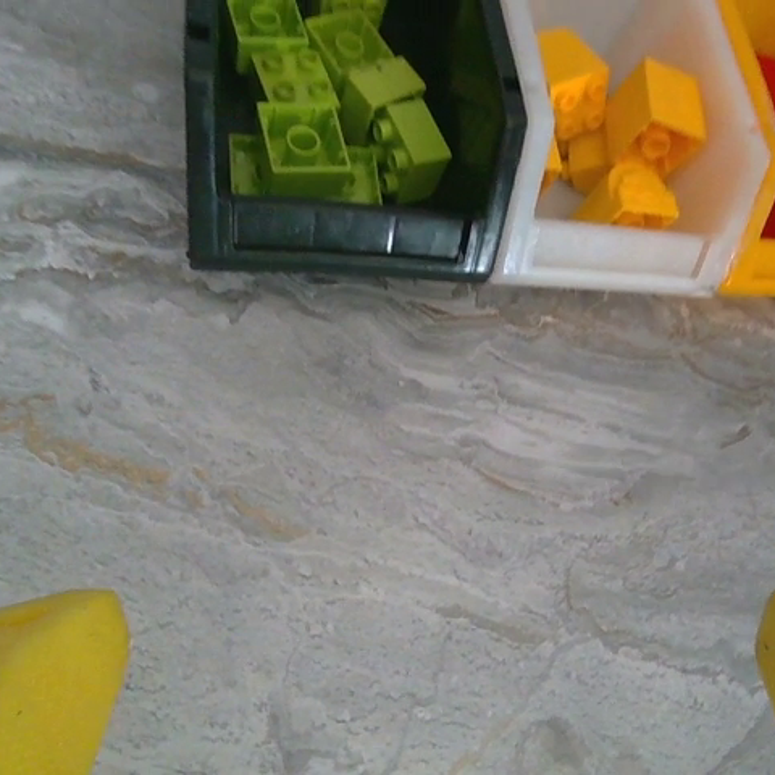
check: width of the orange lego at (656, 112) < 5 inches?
yes
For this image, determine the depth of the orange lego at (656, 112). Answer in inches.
11.2 inches
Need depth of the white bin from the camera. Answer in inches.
10.6 inches
